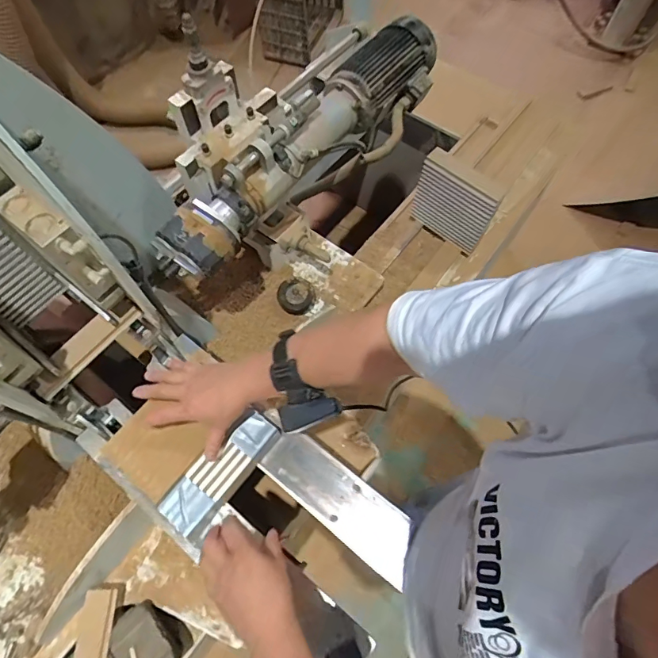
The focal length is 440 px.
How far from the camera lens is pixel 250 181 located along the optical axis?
2.417ft

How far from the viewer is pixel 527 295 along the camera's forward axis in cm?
30.4

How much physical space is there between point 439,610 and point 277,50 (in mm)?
2363

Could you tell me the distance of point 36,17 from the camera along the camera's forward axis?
5.362ft

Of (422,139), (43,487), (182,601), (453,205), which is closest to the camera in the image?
(182,601)

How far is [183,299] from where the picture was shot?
2.996 ft

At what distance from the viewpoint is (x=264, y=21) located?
6.612ft

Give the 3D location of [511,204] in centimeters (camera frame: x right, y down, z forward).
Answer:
(45.1, -30.8, 109.0)

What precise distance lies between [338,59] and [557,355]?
1241 millimetres

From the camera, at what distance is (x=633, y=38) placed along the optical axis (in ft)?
6.63

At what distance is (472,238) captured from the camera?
39.59 inches

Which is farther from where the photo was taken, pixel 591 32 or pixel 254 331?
pixel 591 32

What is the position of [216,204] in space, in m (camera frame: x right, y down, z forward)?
(-0.184, -0.205, 0.726)

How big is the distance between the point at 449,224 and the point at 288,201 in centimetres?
37.4

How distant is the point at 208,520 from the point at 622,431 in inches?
20.84

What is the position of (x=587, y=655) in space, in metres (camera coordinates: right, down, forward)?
(0.129, 0.163, 0.221)

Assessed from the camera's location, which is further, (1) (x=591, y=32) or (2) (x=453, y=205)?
(1) (x=591, y=32)

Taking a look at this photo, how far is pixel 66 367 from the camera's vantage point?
0.63 meters

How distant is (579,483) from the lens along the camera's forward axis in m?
0.24

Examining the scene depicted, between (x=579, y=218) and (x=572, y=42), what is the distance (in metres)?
1.07

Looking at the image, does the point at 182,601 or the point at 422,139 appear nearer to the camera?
the point at 182,601

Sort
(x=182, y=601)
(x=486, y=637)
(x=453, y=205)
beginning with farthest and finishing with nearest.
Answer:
(x=453, y=205)
(x=182, y=601)
(x=486, y=637)

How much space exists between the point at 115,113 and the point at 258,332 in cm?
170.8
